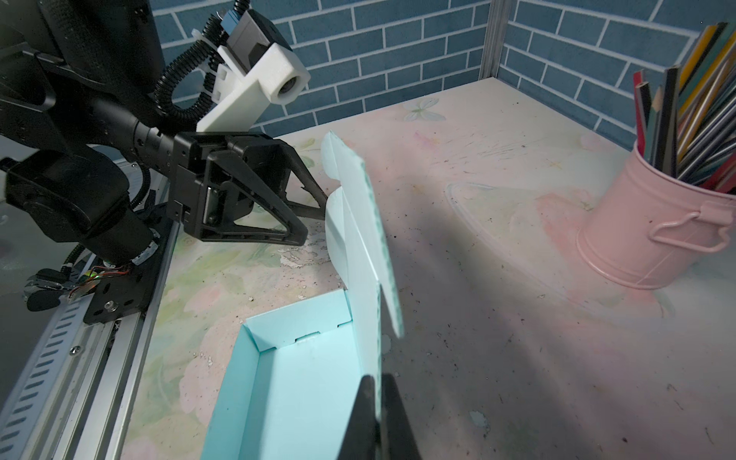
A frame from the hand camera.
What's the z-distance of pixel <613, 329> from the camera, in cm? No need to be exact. Roughly 25 cm from the viewpoint.
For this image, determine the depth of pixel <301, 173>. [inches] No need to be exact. Around 10 in.
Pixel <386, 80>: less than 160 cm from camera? yes
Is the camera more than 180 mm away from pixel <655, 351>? yes
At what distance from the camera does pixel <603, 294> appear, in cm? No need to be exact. Its depth is about 27 cm.
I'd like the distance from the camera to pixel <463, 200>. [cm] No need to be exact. The camera is 38 cm from pixel <463, 200>.
